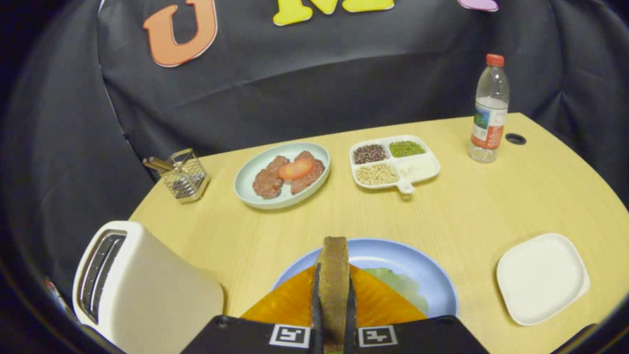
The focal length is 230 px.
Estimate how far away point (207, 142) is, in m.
0.703
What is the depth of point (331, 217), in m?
0.352
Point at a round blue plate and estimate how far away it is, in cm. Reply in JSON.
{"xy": [409, 260], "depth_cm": 23.8}
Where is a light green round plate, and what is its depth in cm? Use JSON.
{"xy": [251, 180], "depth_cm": 46.1}
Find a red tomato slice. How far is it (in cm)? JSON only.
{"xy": [295, 169], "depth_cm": 44.7}
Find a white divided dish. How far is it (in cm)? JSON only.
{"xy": [423, 168], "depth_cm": 39.5}
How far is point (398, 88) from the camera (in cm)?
64.9
